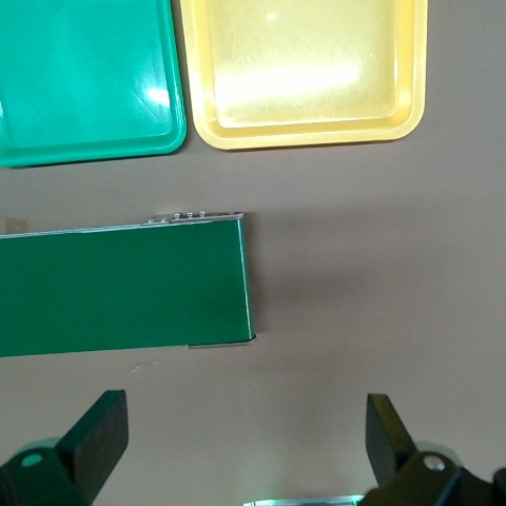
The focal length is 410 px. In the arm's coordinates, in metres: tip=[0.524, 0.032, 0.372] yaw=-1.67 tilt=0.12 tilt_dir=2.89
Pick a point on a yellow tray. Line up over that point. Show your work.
Yellow tray: pixel (288, 73)
Spot straight below the gripper: (271, 233)
Gap right in the image ≈ 0.022 m
Gap up in the image ≈ 0.193 m
Image right, in the arm's axes = (cos(yaw), sin(yaw)) = (cos(-1.67), sin(-1.67)) = (-0.099, -0.995)
Image up, in the arm's axes = (-sin(yaw), cos(yaw)) = (0.995, -0.099)
Move = gap right × image right + gap up × image up = 0.022 × (-0.099, -0.995) + 0.193 × (0.995, -0.099) = (0.190, -0.041) m
New position = tip + move = (0.524, 0.032) + (0.190, -0.041) = (0.714, -0.009) m
Length of the move = √(0.190² + (-0.041)²) = 0.194 m
Lined up before moving (within 0.02 m)? 0.194 ≥ 0.02, so no
